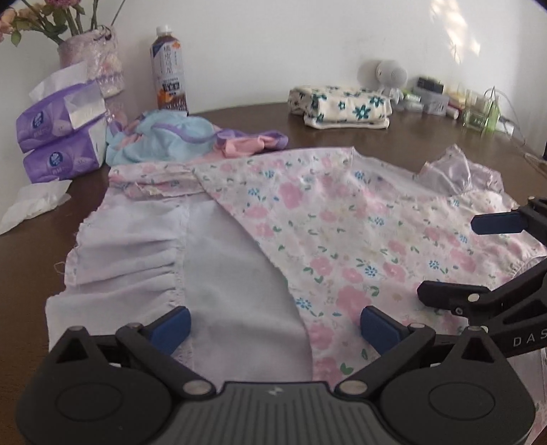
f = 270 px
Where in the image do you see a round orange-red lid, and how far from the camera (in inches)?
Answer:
No round orange-red lid in view
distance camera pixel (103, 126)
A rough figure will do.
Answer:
14 in
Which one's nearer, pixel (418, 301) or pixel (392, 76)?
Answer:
Pixel (418, 301)
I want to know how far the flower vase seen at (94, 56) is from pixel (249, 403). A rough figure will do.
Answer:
21 in
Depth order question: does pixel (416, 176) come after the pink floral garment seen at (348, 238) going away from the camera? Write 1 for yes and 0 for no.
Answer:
1
